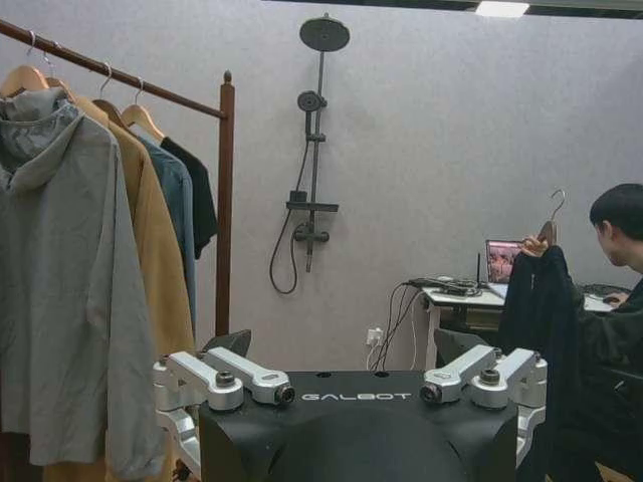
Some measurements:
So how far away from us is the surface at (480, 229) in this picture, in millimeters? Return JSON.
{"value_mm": 2212}

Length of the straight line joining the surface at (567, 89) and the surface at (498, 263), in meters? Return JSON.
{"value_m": 1.038}

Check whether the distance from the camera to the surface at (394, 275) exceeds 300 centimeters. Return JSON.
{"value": false}

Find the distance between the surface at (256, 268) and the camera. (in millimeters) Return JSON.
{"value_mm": 2258}

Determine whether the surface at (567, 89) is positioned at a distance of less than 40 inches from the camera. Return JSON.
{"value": false}

